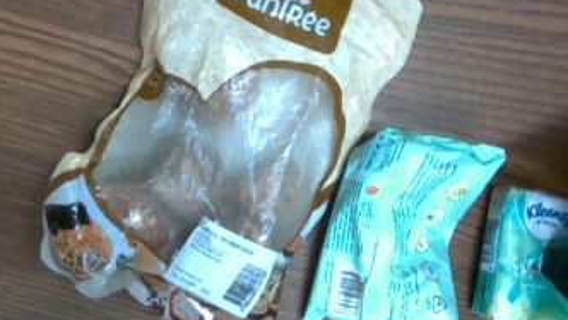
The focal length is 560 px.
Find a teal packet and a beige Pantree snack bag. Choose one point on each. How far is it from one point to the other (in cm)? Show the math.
Teal packet: at (414, 180), depth ≈ 28.7 cm
Beige Pantree snack bag: at (183, 206), depth ≈ 27.6 cm
Offset across the image ≈ 11.9 cm
Depth offset = 28.7 − 27.6 = 1.1 cm
Total distance = √(offset across the image² + depth offset²) = √(11.9² + 1.1²) = 12.0 cm
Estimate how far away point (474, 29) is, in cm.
32.6
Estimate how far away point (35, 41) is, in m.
0.30
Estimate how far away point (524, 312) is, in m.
0.30
